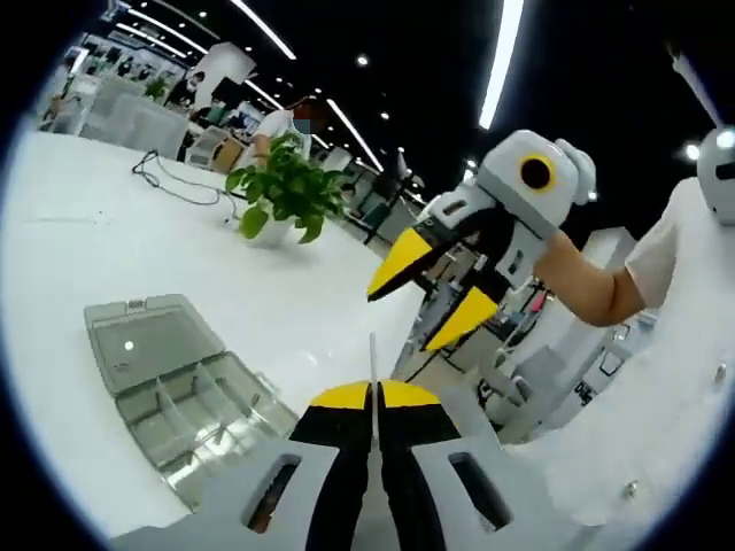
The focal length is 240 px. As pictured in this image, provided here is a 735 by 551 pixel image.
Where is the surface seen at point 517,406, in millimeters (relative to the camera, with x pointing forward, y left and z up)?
(1593, -1246, -1144)

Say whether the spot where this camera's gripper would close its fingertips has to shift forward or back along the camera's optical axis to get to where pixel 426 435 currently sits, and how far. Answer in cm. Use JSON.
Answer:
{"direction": "back", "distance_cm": 5.4}

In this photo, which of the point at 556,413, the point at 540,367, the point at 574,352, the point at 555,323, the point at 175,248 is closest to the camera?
the point at 175,248

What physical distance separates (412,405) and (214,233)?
0.624 m

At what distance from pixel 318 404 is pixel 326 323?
461 mm

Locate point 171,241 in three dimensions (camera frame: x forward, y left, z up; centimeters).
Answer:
(36.3, 41.0, 6.7)

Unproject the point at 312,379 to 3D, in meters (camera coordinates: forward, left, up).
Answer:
(0.348, 0.095, -0.165)

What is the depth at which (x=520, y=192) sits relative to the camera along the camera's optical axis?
5.72 inches

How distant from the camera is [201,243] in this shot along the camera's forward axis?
1.446 feet

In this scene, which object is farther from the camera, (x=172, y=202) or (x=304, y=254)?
(x=304, y=254)

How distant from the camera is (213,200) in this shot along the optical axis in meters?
0.674

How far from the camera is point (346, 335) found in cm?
53.9

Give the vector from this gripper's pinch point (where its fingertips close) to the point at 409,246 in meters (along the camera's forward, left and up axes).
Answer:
(0.027, -0.018, 0.075)

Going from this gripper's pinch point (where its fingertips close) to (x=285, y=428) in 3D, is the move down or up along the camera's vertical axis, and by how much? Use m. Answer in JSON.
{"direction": "down", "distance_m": 0.105}

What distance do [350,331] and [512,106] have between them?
291.7cm

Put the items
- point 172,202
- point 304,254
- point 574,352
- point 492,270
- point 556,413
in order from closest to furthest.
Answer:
point 492,270 < point 172,202 < point 304,254 < point 556,413 < point 574,352

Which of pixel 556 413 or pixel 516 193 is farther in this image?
pixel 556 413

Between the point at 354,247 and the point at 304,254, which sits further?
the point at 354,247

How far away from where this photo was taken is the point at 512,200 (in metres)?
0.155

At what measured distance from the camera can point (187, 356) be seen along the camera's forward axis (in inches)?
7.86

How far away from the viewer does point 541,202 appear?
13.7 cm

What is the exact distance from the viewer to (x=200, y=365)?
0.192 m

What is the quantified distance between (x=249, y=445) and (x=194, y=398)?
79mm

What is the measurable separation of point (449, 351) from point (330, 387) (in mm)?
2871

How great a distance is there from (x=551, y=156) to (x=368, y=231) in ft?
6.109

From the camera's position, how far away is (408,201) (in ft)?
17.290

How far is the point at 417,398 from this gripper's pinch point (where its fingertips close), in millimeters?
35
